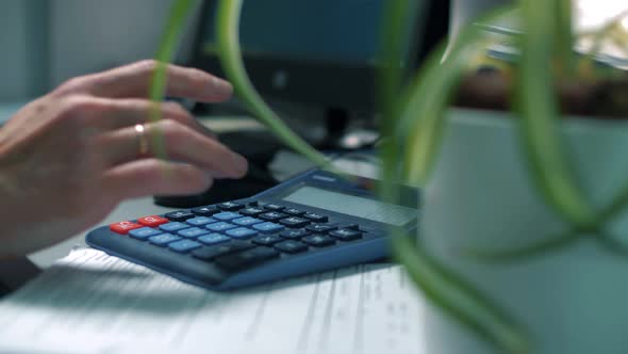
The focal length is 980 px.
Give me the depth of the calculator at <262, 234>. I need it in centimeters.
55.1 centimeters.

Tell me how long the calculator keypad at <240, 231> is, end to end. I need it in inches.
5.6 inches.

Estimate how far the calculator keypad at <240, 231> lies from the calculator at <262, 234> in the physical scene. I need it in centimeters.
1.3 centimeters.

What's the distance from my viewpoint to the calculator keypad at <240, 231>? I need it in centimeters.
55.1 centimeters.

